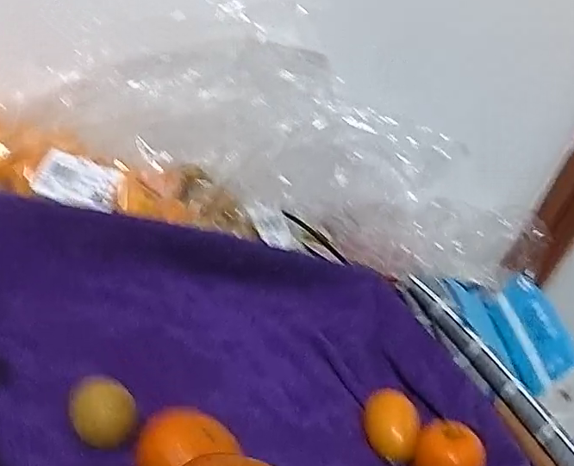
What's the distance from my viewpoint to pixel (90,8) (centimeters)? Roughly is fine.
It's 39 cm away.
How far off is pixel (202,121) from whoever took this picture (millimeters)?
That's 442 mm.
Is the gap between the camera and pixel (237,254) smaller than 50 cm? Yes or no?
yes
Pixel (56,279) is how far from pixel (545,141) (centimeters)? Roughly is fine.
It comes to 67 cm.
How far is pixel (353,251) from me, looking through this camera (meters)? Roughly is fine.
The camera is 0.47 m from pixel (353,251).
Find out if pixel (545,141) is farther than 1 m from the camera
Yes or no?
no
